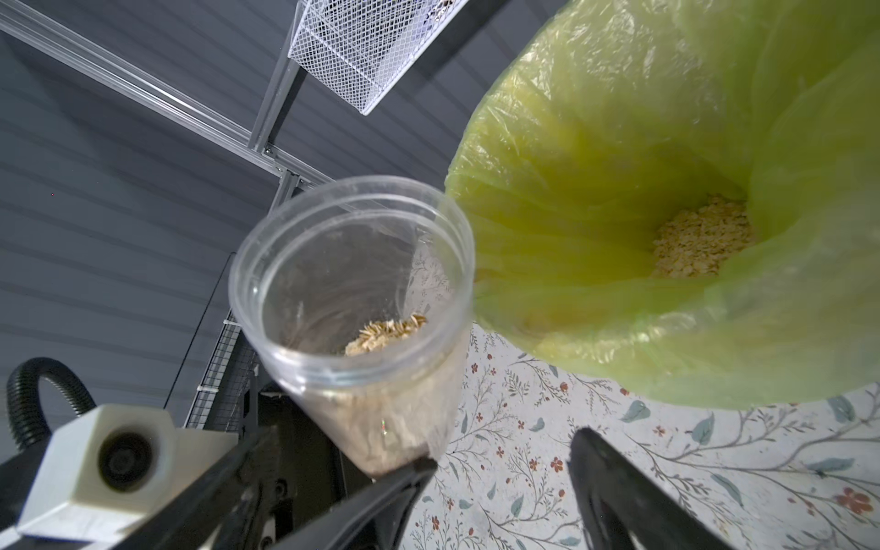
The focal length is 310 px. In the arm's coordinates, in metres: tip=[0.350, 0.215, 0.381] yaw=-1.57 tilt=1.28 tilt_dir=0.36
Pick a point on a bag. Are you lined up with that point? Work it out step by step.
Bag: pixel (655, 104)
Where the gripper would land if lowered straight down: (733, 499)
Offset right in the picture: about 0.105 m, after correcting for the viewing angle (in raw pixels, the point is left of the landing spot)
Offset up in the picture: about 0.238 m
Picture right, in the arm's axes = (cos(yaw), sin(yaw)) = (cos(-1.57), sin(-1.57)) = (0.001, -1.000)
Picture up, in the arm's axes = (-sin(yaw), cos(yaw)) = (1.000, 0.001)
Move = offset right * picture right + offset up * picture up = 0.105 * (0.001, -1.000) + 0.238 * (1.000, 0.001) = (0.238, -0.105) m
New position = tip + move = (0.350, 0.215) + (0.238, -0.105) = (0.588, 0.110) m
Length of the move = sqrt(0.238^2 + (-0.105)^2) = 0.260 m
Lined up (within 0.02 m)? 0.260 >= 0.02, so no
